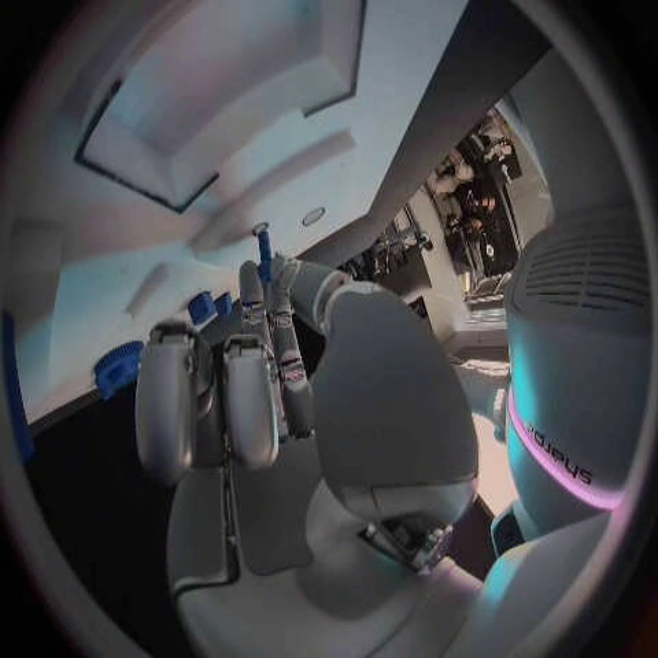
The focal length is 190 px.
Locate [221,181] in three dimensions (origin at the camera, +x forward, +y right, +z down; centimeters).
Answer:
(6.4, -4.6, -5.2)

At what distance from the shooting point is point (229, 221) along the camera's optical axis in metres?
0.092

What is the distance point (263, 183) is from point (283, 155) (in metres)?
0.016

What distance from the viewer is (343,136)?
0.082m

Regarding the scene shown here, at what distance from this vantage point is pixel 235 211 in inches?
3.48

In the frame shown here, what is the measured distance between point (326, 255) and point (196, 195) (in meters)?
0.329

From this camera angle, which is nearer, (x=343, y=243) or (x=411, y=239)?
(x=343, y=243)

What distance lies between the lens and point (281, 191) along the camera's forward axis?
97mm

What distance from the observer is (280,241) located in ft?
0.537

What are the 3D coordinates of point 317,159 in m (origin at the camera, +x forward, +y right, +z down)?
(0.089, -0.004, -0.078)

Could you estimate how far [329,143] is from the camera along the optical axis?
8.2 centimetres

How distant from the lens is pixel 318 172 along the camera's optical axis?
10.0cm

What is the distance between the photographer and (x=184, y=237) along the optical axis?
7.9 centimetres

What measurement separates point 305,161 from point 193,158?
6.6 cm

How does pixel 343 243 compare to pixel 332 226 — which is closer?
pixel 332 226

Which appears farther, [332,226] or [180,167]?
[332,226]

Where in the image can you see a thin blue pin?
[263,254]

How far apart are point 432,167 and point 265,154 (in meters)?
0.249
